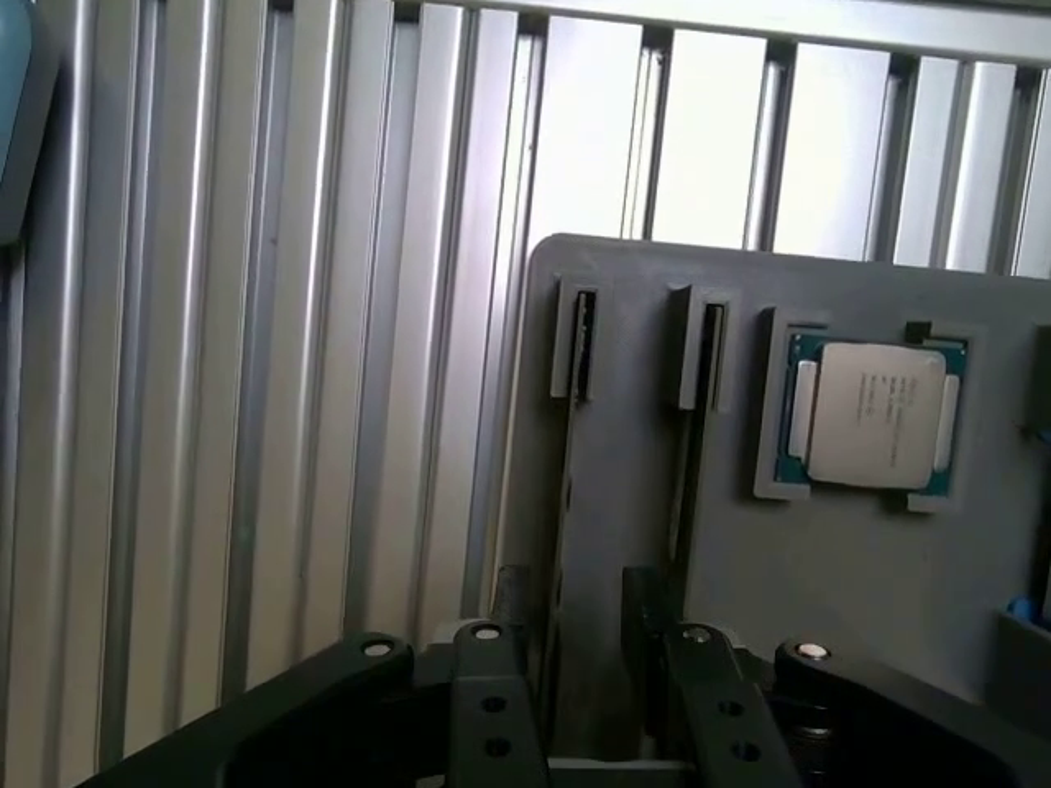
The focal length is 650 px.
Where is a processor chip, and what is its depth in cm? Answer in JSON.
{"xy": [877, 403], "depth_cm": 18.9}
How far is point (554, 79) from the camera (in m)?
0.205
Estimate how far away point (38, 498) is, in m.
0.212
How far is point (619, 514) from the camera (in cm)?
20.6
